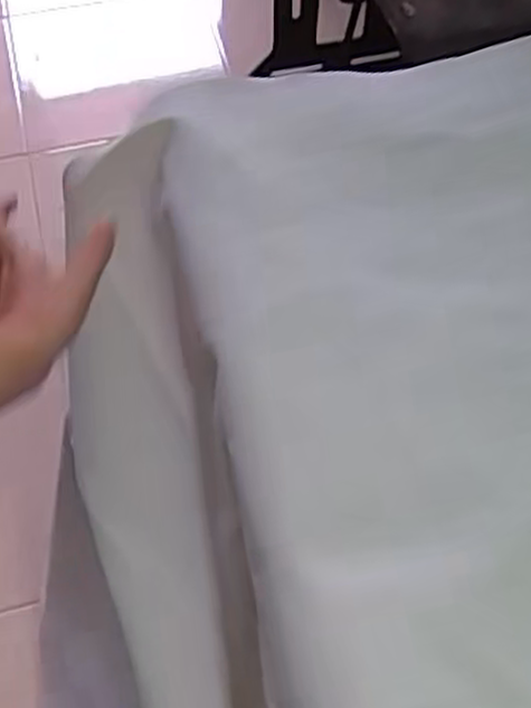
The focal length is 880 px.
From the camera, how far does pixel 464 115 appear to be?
23.44 inches

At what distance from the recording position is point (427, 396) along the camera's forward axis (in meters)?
0.483

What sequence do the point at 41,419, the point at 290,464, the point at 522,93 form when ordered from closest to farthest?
1. the point at 290,464
2. the point at 522,93
3. the point at 41,419

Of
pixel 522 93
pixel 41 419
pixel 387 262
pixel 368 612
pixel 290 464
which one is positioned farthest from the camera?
pixel 41 419

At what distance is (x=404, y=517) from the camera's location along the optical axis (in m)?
0.450

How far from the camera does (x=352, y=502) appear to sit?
1.488 ft

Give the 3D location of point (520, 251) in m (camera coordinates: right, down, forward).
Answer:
(0.160, -0.064, 0.544)

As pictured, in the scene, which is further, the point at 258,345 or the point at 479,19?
the point at 479,19

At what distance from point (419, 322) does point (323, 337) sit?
0.188 feet

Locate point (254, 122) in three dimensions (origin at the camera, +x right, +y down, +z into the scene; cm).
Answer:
(-0.7, -15.4, 57.9)

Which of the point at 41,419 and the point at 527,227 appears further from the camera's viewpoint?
the point at 41,419

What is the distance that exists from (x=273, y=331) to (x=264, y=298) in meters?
0.023

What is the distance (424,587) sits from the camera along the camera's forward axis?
43.1 cm

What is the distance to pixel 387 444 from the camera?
46.8 centimetres

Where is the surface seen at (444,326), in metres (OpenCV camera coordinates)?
(0.104, -0.017, 0.507)

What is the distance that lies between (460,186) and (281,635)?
297mm

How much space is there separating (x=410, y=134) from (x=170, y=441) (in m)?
0.256

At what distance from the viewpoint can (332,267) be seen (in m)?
0.517

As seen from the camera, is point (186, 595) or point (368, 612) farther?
point (186, 595)

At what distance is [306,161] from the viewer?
21.81 inches

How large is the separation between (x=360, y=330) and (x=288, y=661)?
0.179 metres

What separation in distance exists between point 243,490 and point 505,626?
0.483 ft

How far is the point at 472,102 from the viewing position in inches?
23.84
